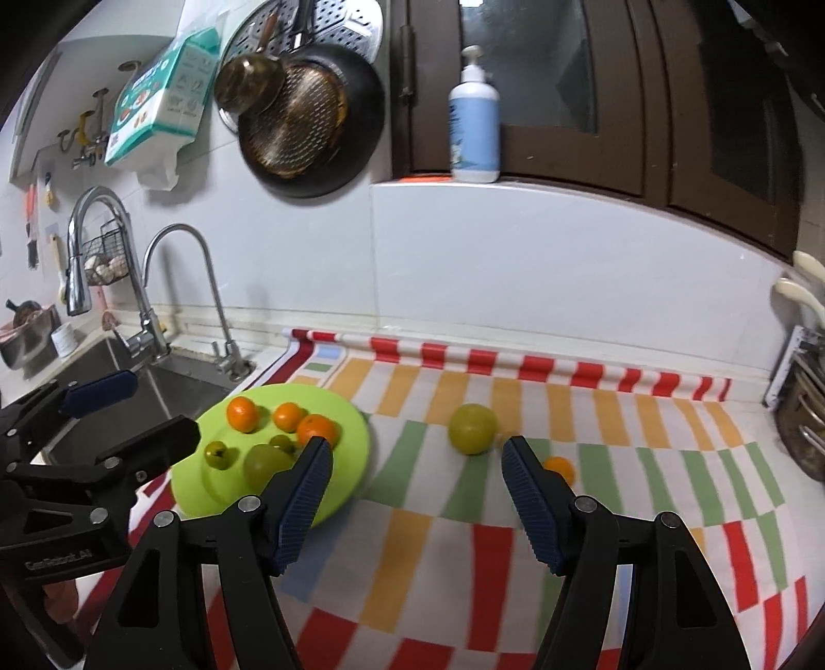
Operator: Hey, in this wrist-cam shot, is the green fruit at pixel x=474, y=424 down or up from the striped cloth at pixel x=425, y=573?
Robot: Up.
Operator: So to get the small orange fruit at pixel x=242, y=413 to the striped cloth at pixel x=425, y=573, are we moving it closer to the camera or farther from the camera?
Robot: Closer.
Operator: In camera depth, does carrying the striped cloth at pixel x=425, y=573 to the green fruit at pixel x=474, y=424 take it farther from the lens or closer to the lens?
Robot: Farther.
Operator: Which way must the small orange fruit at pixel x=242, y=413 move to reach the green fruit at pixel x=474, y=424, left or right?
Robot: Right.
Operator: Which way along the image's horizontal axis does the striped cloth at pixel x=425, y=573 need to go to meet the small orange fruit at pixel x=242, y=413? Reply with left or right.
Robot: Left.
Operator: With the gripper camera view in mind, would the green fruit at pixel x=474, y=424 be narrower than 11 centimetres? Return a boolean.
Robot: True
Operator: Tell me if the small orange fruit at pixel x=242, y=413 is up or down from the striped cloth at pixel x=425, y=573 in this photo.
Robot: Up.
